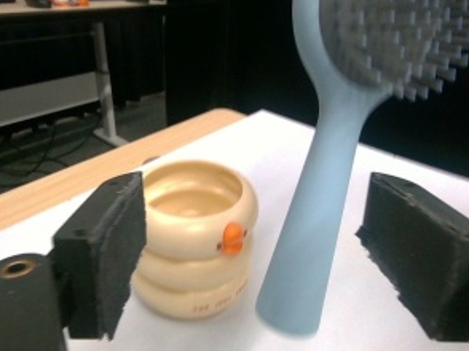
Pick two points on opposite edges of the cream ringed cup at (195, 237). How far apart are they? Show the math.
Physical size ≈ 12.7 cm
Endpoints: (187, 318), (204, 161)
Size in the image = √((204 − 187)² + (318 − 161)²) = 158 px
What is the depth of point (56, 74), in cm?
168.3
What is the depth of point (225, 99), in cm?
147.4
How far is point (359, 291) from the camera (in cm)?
31.6
